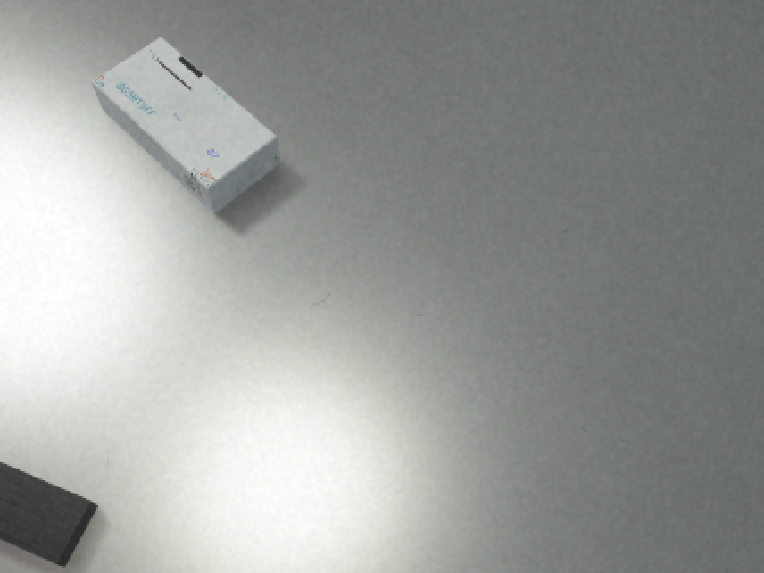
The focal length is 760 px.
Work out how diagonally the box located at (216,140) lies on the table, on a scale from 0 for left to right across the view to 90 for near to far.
~44 deg

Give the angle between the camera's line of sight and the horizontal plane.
~62 deg

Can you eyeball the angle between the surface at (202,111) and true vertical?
~90 deg

